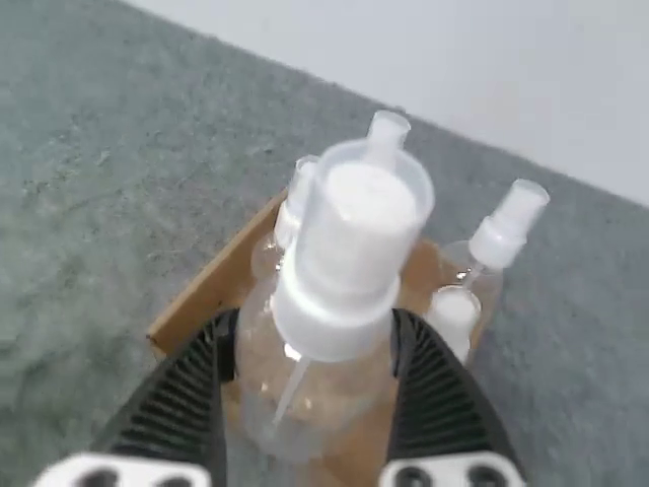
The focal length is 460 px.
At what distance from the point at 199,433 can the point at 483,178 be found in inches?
17.34

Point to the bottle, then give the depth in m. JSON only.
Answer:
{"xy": [293, 406], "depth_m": 0.132}

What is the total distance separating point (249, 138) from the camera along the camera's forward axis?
426 mm

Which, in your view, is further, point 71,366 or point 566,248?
point 566,248

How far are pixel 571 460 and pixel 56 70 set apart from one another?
537mm

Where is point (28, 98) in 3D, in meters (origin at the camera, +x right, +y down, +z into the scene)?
(-0.270, -0.129, 0.405)

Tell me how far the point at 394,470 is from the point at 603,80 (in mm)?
464

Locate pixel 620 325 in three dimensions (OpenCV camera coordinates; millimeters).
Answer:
(247, 69, 395)

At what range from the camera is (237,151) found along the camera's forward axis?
0.41 meters

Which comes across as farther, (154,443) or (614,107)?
(614,107)

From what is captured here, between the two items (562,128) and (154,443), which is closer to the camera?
(154,443)

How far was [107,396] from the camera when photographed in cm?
28.3

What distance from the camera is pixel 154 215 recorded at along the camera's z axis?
0.36 metres

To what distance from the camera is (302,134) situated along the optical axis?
44.6 centimetres

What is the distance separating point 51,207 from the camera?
349 millimetres

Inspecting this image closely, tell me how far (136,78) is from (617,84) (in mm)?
453

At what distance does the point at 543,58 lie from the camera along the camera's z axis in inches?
16.98

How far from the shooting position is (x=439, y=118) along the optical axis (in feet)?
1.70
